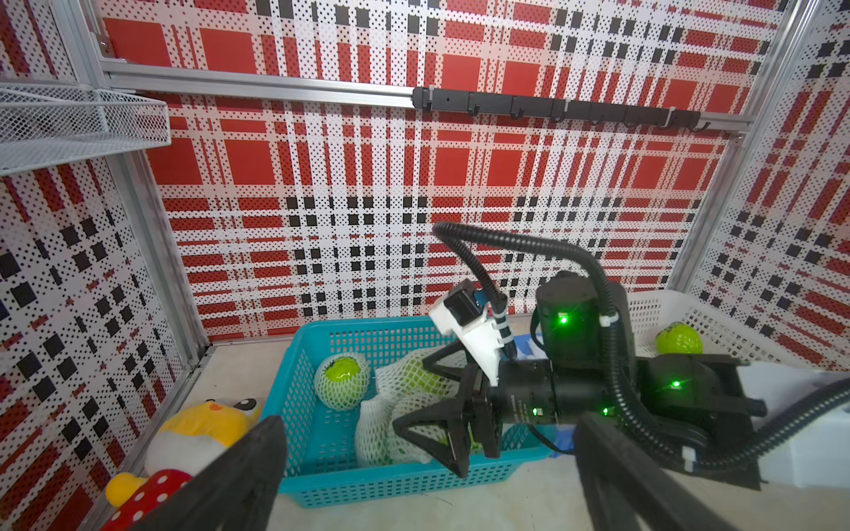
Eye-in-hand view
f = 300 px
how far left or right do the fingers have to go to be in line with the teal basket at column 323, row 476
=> 0.11 meters left.
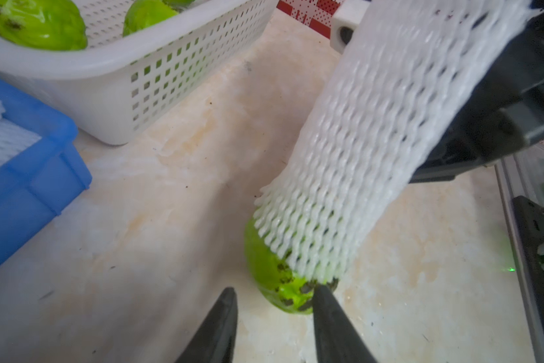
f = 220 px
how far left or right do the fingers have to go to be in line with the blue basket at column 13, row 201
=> 0.14 meters left.
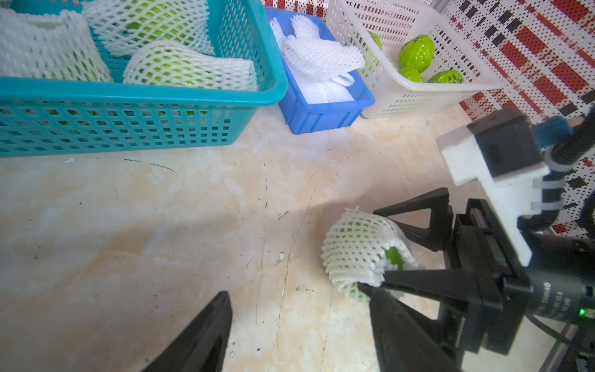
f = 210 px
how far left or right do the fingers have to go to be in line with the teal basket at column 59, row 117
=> 0.17 meters left.
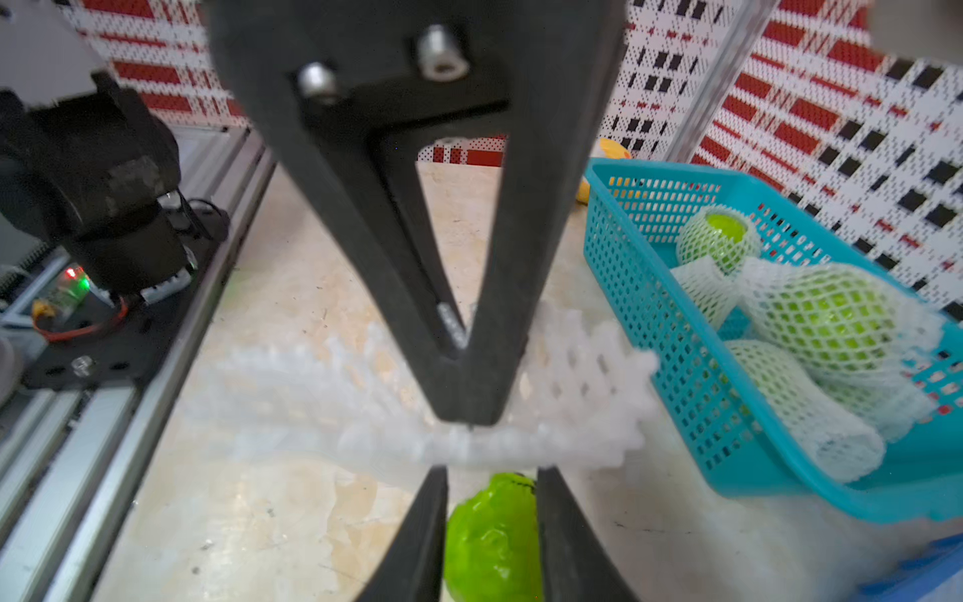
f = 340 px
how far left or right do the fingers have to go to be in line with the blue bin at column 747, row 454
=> 0.17 meters right.
